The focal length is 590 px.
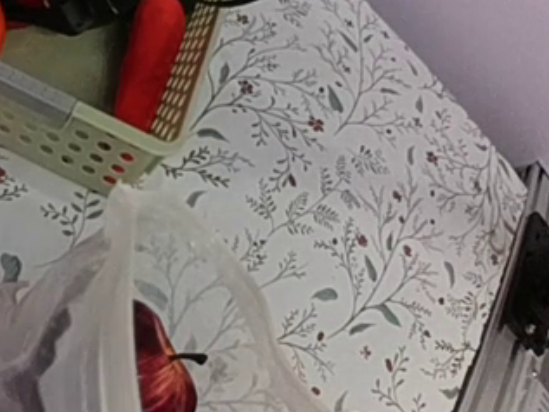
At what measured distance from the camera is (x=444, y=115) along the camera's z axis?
692 millimetres

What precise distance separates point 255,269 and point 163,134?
0.122 metres

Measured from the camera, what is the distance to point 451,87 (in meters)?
0.794

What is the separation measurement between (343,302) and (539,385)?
27.3cm

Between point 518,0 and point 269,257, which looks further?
point 518,0

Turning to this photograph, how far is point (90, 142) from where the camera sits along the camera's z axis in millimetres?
327

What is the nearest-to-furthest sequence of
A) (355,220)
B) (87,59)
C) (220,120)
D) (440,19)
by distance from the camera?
(87,59), (220,120), (355,220), (440,19)

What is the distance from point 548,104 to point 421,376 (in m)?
0.458

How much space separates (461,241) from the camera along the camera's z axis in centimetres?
58.7

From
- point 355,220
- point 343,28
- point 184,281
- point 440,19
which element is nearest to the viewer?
point 184,281

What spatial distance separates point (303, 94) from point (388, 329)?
0.229 metres

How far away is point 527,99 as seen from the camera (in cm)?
74.8

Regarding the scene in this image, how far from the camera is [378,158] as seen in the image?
57.0cm

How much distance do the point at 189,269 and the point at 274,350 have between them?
79 millimetres

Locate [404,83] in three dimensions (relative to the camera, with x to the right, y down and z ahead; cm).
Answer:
(15.3, -14.0, 67.0)

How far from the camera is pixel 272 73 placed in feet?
1.767

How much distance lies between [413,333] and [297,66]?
10.70 inches

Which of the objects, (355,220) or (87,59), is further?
(355,220)

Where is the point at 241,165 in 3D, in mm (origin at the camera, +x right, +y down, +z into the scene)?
(-26, -32, 460)

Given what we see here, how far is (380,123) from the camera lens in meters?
0.601

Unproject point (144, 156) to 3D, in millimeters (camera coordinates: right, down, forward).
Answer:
(-71, -27, 319)

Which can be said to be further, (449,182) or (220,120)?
(449,182)

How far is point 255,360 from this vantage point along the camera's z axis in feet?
1.251
